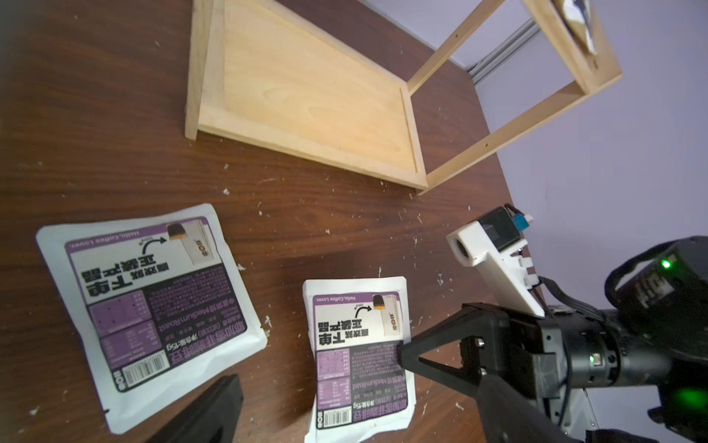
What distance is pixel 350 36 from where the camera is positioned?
393mm

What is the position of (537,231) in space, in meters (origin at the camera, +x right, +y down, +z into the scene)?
(0.447, -0.007, 0.603)

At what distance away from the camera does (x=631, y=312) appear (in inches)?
6.81

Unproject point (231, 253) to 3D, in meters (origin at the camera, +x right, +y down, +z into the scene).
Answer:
(-0.105, 0.016, 0.213)

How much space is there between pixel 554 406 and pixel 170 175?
1.039 ft

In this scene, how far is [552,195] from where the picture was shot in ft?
1.904

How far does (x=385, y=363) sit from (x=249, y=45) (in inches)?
12.49

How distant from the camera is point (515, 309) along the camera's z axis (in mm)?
201

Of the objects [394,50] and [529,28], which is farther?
[529,28]

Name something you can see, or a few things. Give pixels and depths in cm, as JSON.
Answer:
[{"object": "loose purple pouch", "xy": [152, 306], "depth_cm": 17.0}]

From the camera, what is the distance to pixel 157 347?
0.166 metres

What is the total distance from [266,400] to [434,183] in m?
0.313

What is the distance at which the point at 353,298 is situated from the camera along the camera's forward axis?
0.686ft

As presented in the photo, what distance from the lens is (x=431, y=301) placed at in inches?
13.47

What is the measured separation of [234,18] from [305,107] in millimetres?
103

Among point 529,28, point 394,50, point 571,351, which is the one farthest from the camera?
point 529,28

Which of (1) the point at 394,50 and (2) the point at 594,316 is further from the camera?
(1) the point at 394,50

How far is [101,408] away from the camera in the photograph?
0.149 metres
